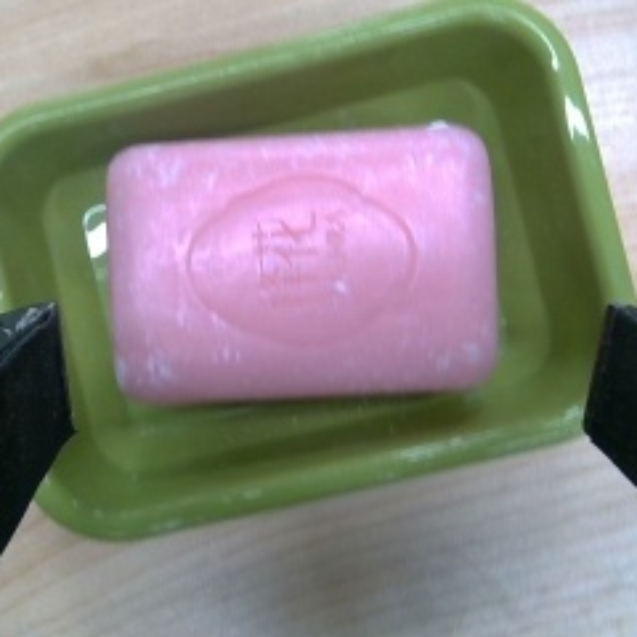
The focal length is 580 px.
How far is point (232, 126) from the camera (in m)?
0.129
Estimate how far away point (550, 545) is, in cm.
14.6
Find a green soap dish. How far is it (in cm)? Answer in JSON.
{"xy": [553, 200], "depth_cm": 12.1}
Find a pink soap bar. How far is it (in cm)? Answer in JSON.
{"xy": [303, 261], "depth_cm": 10.9}
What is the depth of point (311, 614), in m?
0.149
